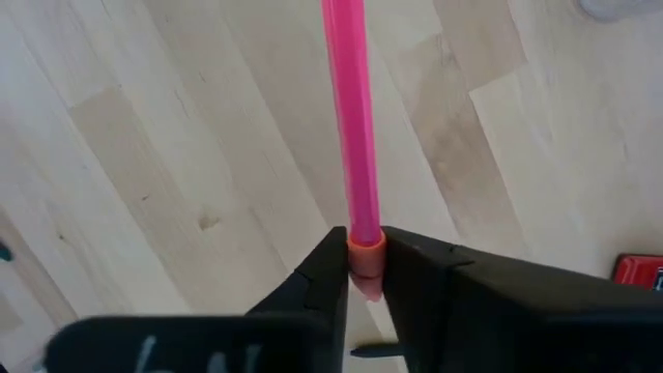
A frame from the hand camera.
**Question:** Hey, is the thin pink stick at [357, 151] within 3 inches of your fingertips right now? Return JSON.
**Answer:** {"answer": true}

